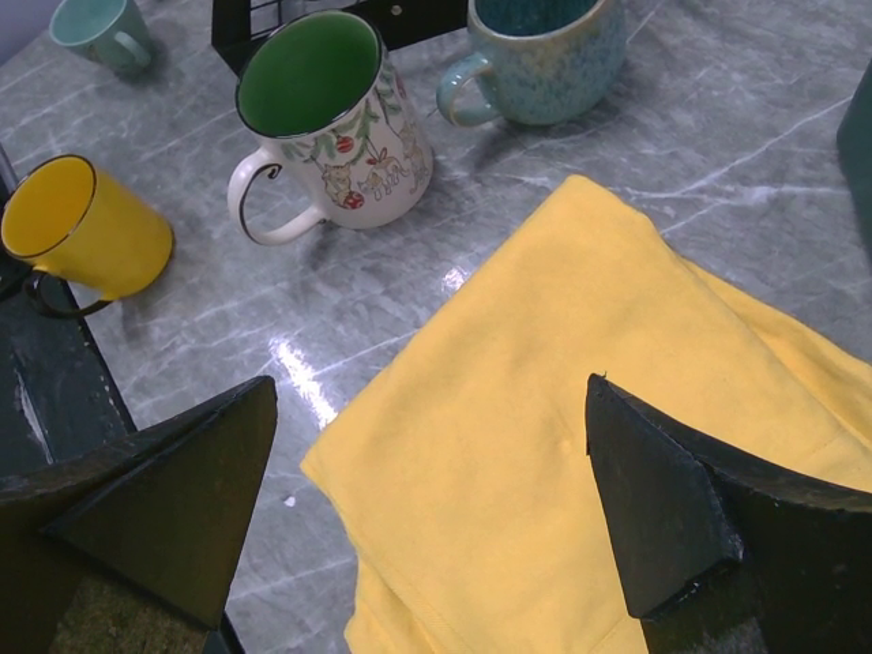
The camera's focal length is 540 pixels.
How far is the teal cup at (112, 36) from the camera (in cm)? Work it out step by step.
Physical size ≈ 9.3 cm
Edge pixels: (51, 36), (147, 36)
Size in the image = 147 - 51 = 96 px
Distance from the camera = focal length · physical size / size in the image = 540 · 9.3 / 96 = 52.3 cm
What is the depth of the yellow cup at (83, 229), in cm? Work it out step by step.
Physical size ≈ 11.5 cm
Edge pixels: (47, 161), (120, 298)
Size in the image = √((120 - 47)² + (298 - 161)²) = 155 px
Distance from the camera = focal length · physical size / size in the image = 540 · 11.5 / 155 = 40.1 cm
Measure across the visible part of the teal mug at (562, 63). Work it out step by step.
Physical size ≈ 11.2 cm
Edge pixels: (457, 63), (621, 63)
Size in the image = 621 - 457 = 164 px
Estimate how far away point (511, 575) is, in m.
0.276
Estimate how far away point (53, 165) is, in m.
0.408
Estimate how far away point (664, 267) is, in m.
0.296
